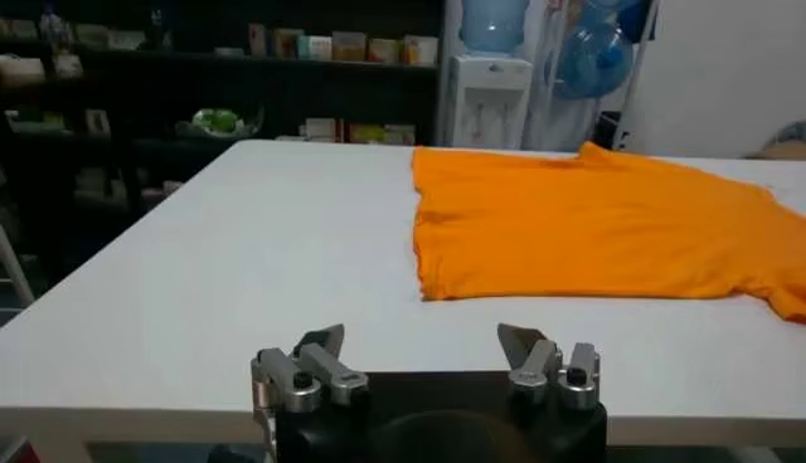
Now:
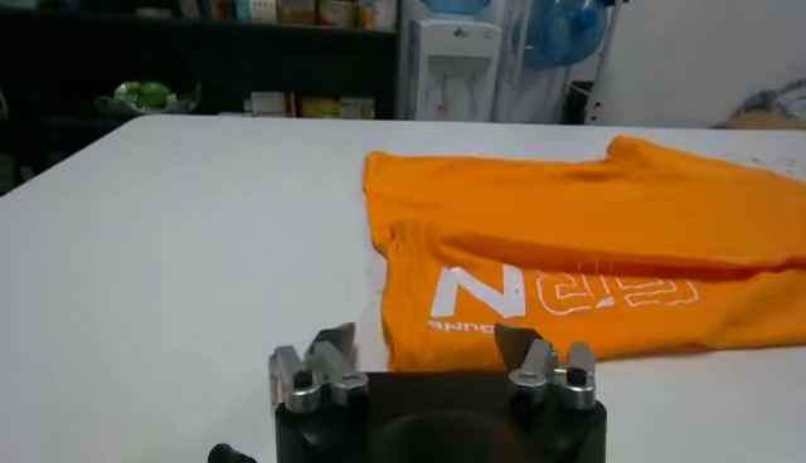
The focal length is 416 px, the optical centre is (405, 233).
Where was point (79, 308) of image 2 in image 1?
[238, 259]
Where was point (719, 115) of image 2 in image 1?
[753, 145]
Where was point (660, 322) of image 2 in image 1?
[607, 284]
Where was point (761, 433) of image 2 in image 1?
[653, 342]
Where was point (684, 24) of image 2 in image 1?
[713, 58]
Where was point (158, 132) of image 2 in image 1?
[256, 153]
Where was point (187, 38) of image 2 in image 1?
[254, 72]
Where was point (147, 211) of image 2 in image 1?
[263, 207]
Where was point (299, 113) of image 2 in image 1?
[347, 138]
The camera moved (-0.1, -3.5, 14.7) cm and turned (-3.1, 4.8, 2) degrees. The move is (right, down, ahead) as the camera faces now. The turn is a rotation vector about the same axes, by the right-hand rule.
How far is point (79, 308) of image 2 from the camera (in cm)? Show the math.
Match in image 1: (238, 259)
Lens distortion: small
With the camera's turn undone = (238, 259) rotated by (3.1, -4.8, -2) degrees = (197, 244)
Parallax in x = 197 - 79 = 118 px
Pixels from centre = 197 - 405 = -208 px
Depth = (focal length · move right - pixels from centre · move ahead) / parallax = (416 · (-0.1) - (-208) · 14.7) / 118 = (-41.6 - (-3057.6)) / 118 = 3016 / 118 = 25.6 cm
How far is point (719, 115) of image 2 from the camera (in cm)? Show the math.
Match in image 1: (753, 145)
Lens distortion: small
With the camera's turn undone = (753, 145) rotated by (3.1, -4.8, -2) degrees = (698, 117)
Parallax in x = 698 - 719 = -21 px
Pixels from centre = 698 - 405 = 293 px
Depth = (focal length · move right - pixels from centre · move ahead) / parallax = (416 · (-0.1) - 293 · 14.7) / (-21) = (-41.6 - 4307.1) / (-21) = -4348.7 / (-21) = 207.1 cm
